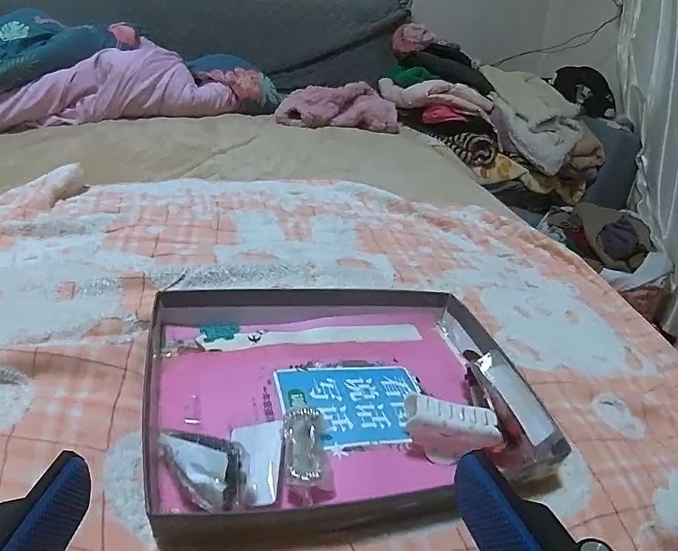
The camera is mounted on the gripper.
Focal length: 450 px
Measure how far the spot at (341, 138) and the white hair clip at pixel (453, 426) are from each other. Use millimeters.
1124 mm
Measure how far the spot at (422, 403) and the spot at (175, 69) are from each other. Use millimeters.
1384 mm
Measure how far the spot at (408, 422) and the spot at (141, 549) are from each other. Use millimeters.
193 mm
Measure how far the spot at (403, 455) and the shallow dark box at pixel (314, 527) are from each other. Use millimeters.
102 mm
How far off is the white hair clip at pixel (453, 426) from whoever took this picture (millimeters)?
300 mm
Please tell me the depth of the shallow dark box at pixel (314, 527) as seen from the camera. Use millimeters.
232 mm
